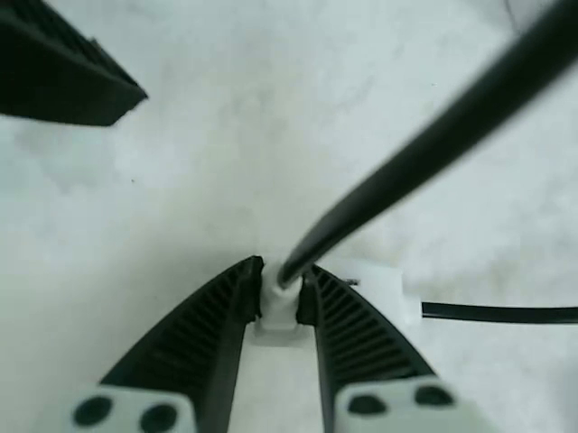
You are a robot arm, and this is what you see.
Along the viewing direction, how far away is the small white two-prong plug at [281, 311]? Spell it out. Thirteen centimetres.
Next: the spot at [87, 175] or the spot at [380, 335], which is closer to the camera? The spot at [380, 335].
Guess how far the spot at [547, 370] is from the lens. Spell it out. Fourteen centimetres.
